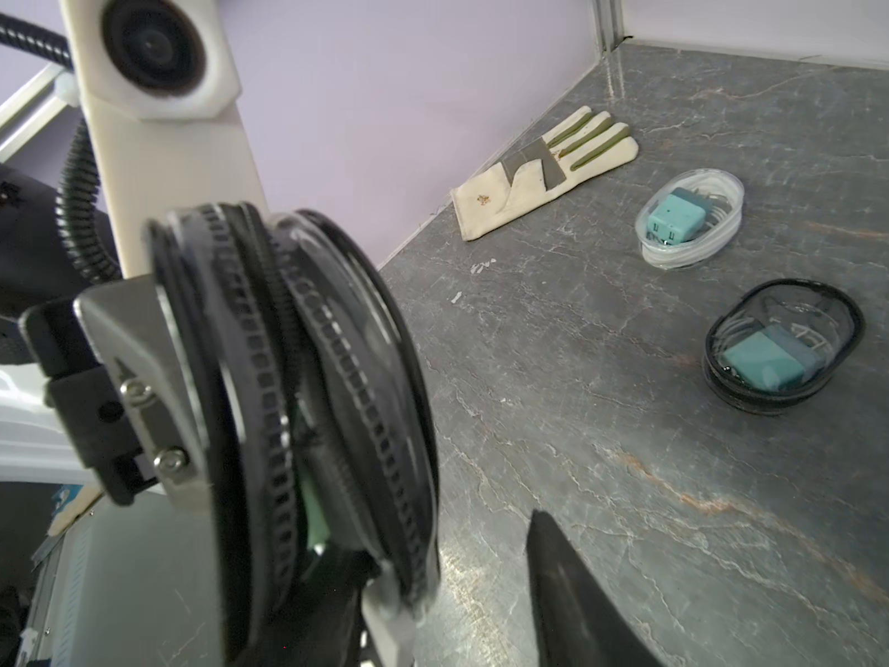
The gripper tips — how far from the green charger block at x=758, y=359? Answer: Distance is 306 millimetres.
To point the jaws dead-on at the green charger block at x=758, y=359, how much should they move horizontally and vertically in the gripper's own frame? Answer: You'd move 237 millimetres to the right and 62 millimetres down.
